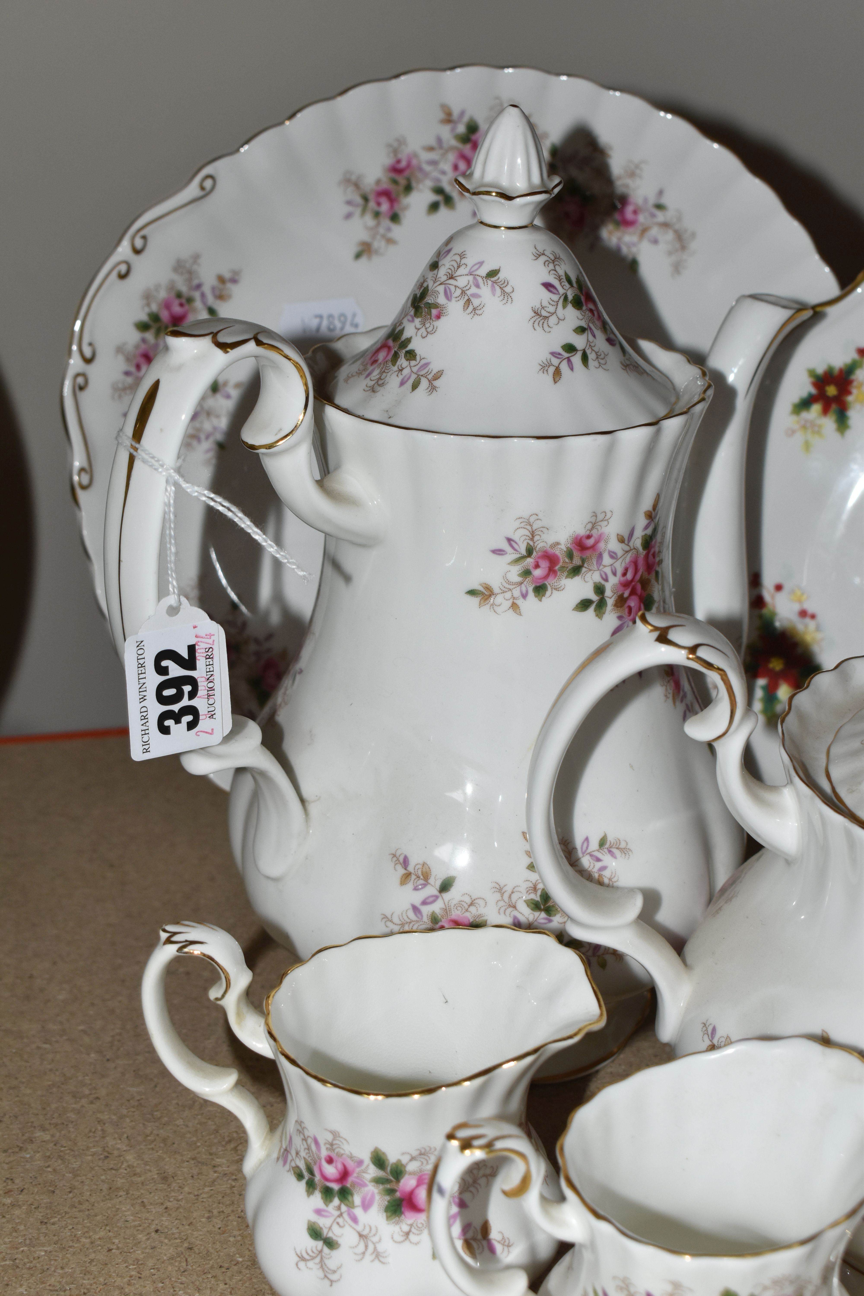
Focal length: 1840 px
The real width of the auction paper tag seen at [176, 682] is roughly 1.0 in.
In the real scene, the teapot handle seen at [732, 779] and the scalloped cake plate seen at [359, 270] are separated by 9.4 in, point to point.
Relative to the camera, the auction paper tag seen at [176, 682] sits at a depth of 17.4 in.
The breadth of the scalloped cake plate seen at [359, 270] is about 8.5 in.
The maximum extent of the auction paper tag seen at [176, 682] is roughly 1.5 in.
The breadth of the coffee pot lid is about 3.1 in.
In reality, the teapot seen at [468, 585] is 7.8 in wide.
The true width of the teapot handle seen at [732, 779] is 2.4 in.
